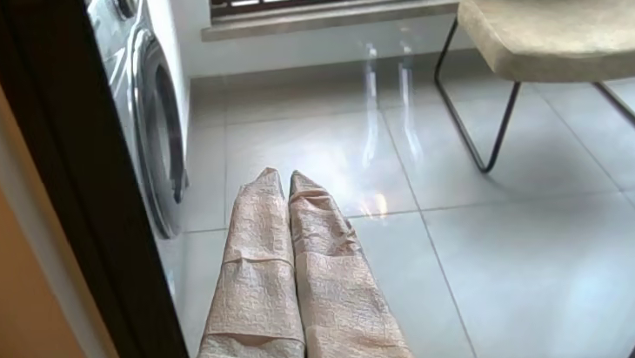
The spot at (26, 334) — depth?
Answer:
26.3 in
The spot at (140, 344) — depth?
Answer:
32.9 in
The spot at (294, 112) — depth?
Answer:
75.7 in
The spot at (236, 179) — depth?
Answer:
67.5 in
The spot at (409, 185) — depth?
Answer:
65.0 in
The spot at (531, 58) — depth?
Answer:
57.3 in
